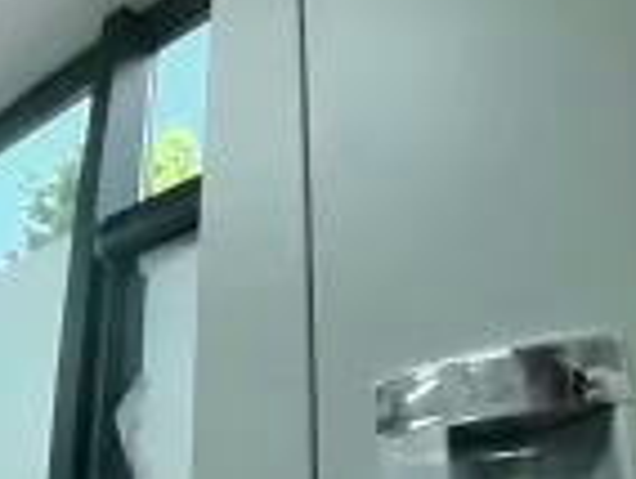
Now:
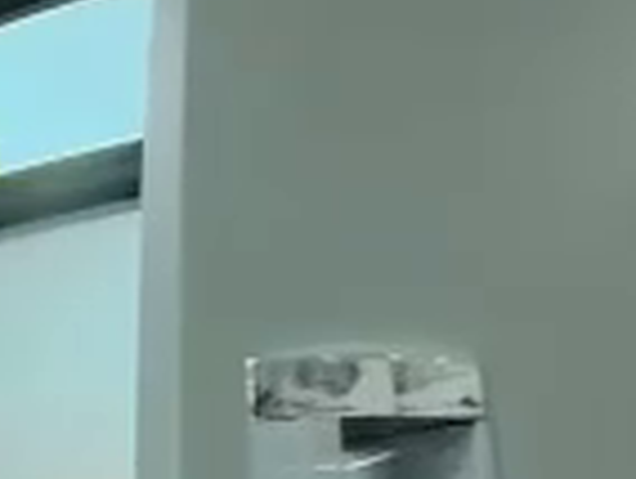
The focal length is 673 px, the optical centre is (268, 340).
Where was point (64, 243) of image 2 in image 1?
hidden
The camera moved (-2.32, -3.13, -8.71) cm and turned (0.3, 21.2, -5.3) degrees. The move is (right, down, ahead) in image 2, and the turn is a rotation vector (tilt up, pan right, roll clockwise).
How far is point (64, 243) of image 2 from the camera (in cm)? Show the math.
Same point in image 1: hidden, so can't triangulate
Depth by eye ≈ 119.0 cm
